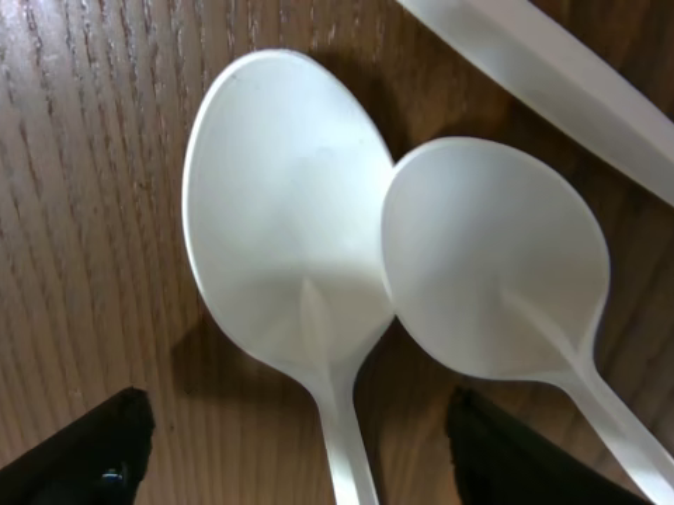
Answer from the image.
Question: Along the approach direction, how far must the gripper still advance to reach the spoon at (x=288, y=163)?
Answer: 0.8 cm

Question: What left-right and up-down translation of the end effector aligns it with the spoon at (x=288, y=163), leaving depth alone?
A: 0.0 cm left / 5.1 cm up
B: 0.0 cm left / 5.1 cm down
Answer: A

